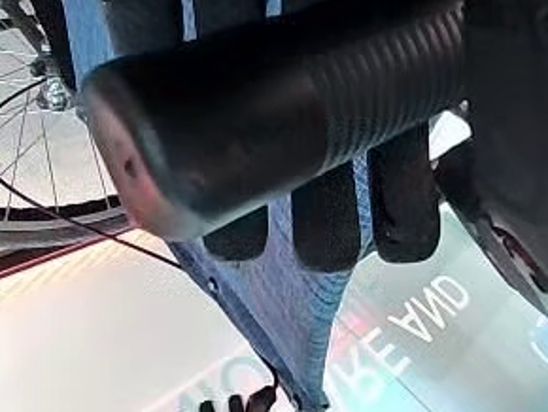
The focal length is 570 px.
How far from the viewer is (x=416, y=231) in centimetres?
13.1

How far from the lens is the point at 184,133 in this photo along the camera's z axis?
0.273 ft

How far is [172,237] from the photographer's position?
0.091m

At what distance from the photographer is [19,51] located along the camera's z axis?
33.98 inches

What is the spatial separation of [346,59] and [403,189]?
4.3 centimetres

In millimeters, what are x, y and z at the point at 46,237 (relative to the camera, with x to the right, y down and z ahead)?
(-274, 35, 704)

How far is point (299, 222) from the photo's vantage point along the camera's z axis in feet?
0.451

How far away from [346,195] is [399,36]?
1.72 inches

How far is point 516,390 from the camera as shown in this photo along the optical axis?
148.7cm

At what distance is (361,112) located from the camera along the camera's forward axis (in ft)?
0.317

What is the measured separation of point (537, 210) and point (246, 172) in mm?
43

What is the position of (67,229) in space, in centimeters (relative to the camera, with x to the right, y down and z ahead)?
(-25.1, 2.6, 70.9)

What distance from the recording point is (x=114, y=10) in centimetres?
11.0

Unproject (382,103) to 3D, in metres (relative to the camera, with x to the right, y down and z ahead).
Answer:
(0.019, -0.018, 0.097)

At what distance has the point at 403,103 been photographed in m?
0.099

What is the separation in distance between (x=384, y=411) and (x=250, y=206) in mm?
1404

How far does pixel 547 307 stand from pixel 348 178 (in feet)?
0.166
